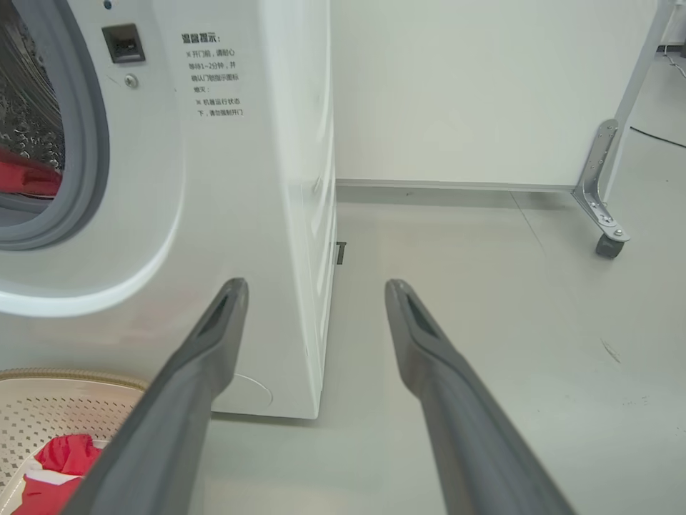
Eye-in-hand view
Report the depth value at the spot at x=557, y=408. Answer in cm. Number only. 51.1
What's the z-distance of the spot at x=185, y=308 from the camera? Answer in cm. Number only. 31.2
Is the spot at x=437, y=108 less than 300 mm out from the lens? Nope.
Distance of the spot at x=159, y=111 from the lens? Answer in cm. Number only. 21.2
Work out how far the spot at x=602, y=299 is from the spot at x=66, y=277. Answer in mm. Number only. 809
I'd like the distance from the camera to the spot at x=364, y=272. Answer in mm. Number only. 711
